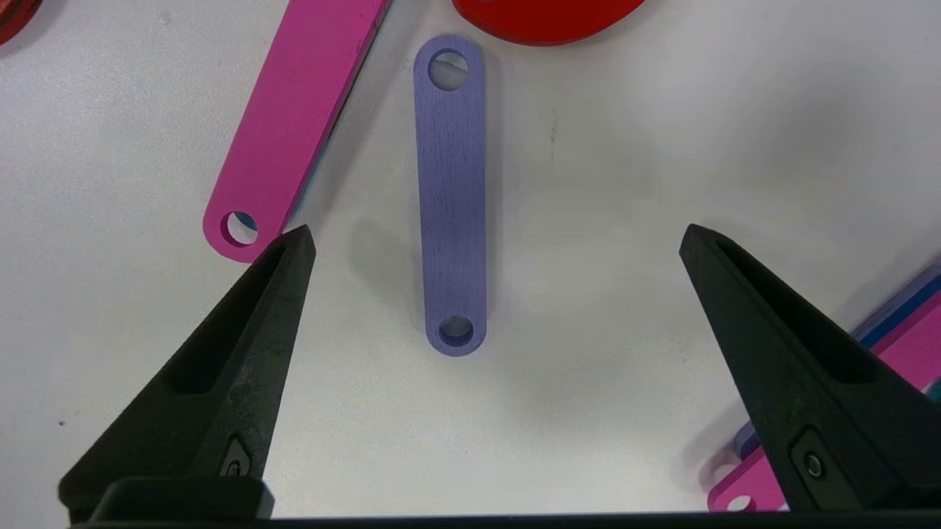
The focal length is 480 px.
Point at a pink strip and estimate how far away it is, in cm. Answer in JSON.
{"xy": [325, 35], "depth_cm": 11.4}
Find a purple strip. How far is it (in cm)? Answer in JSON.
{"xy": [449, 109], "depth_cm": 12.4}
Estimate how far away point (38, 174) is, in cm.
13.0
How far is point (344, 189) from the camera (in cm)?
13.4
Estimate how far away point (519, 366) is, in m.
0.149
